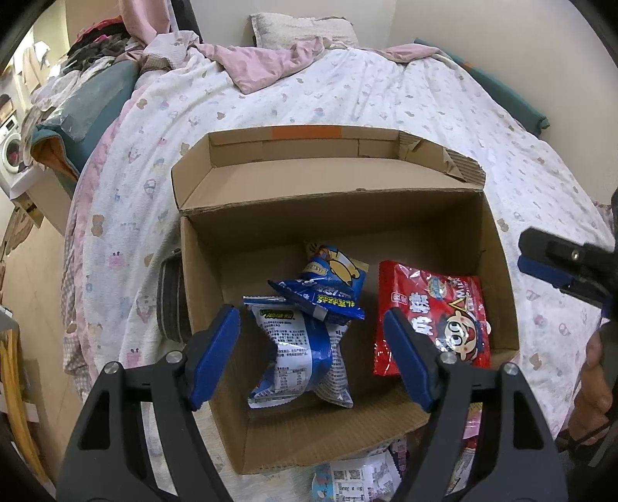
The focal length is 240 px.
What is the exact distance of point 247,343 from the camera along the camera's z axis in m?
0.211

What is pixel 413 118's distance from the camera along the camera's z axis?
0.479 m

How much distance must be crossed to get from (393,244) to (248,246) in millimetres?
166

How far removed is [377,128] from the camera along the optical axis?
0.319m

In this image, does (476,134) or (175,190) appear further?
(476,134)

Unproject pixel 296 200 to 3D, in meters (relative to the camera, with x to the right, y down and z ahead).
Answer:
(-0.009, -0.031, 0.156)

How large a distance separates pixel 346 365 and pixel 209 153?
0.299 m

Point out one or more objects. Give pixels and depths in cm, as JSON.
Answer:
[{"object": "white-and-blue bag", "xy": [305, 359], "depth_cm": 16.6}, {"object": "patterned bedcover", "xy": [386, 97], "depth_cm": 52.9}, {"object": "blue snack bag", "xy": [332, 278], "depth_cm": 18.8}, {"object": "open cardboard box", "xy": [332, 205], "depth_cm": 17.5}]

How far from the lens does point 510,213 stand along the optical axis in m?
0.340

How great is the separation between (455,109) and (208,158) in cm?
73.5

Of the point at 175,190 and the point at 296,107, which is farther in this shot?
the point at 296,107

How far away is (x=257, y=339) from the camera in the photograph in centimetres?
21.5

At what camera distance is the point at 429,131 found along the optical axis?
1.477 ft

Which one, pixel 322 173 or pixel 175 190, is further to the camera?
pixel 322 173

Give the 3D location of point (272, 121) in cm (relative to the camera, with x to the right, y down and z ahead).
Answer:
(-7.4, -25.0, 42.2)

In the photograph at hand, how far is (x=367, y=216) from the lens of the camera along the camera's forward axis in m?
0.211

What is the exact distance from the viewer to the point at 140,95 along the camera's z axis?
0.274 m

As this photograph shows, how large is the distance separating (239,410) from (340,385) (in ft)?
0.295
